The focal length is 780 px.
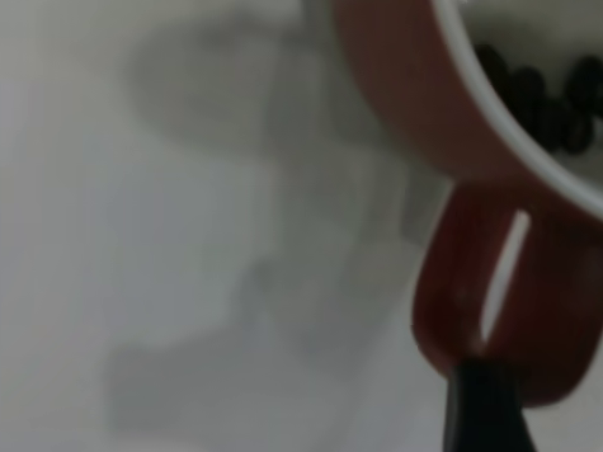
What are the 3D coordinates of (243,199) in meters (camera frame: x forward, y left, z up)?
(0.195, 0.015, 0.007)

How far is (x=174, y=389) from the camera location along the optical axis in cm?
20.5

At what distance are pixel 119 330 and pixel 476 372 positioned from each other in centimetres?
11.3

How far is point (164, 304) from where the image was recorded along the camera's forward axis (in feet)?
0.657

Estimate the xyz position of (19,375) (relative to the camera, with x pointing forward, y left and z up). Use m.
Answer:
(0.204, 0.073, -0.039)

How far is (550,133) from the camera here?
191 millimetres

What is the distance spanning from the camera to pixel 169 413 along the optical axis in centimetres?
20.6

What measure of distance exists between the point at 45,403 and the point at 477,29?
14.6 cm

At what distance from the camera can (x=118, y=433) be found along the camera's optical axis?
8.16 inches

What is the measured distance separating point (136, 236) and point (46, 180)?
2.5 centimetres

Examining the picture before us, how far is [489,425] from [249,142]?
0.109 m

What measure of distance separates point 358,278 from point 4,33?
0.340 ft

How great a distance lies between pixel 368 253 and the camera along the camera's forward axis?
0.197m

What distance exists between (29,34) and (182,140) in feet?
0.139

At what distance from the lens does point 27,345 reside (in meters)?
0.203

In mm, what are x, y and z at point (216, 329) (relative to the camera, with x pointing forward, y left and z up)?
(202, 22, -27)

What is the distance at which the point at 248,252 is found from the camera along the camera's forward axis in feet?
0.648

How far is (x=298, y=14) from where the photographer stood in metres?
0.186
